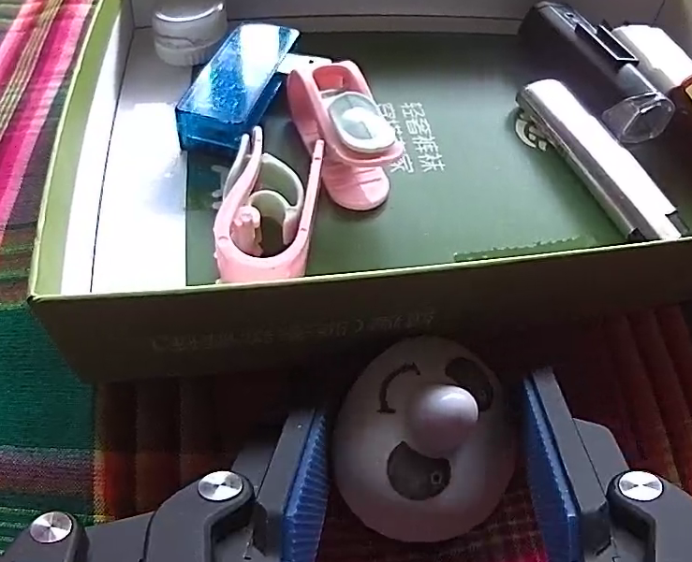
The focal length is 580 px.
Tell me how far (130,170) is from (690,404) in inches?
6.69

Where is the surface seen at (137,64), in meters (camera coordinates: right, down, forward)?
(-0.076, -0.074, 0.185)

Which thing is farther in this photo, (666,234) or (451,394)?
(666,234)

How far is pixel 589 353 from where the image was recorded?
0.461ft

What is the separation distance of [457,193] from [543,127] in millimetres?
43

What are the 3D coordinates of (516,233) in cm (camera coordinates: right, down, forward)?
(4.8, -1.3, 15.8)

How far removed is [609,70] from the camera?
175 mm

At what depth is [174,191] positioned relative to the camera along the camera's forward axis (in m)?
0.155

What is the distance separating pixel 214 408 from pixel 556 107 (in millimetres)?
140

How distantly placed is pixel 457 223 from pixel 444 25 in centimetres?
10.0

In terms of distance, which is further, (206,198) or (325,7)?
(325,7)

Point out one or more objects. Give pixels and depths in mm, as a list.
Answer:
- small jar (186, 23): 173 mm
- silver bar (598, 154): 164 mm
- blue case (238, 89): 158 mm
- green box (331, 318): 113 mm
- black torch (598, 65): 177 mm
- knob (425, 458): 105 mm

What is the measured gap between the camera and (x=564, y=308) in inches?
5.15

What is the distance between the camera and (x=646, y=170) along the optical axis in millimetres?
178

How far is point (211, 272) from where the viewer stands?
142 millimetres

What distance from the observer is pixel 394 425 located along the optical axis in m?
0.108

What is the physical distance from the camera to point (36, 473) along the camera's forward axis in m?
0.114

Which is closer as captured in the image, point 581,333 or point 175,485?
point 175,485
